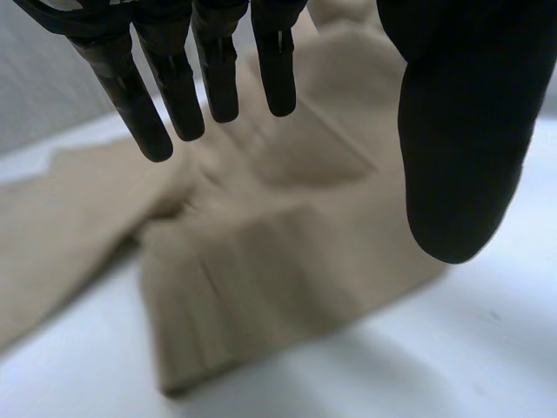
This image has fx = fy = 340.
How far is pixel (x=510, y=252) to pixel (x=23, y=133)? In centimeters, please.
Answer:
about 80.1 centimeters
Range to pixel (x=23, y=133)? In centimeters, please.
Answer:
about 64.0 centimeters
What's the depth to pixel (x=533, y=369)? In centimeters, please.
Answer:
about 25.8 centimeters
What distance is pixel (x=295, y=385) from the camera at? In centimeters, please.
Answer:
about 26.6 centimeters
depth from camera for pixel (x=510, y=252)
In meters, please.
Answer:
about 0.343 meters
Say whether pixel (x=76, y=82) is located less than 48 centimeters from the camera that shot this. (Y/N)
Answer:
N
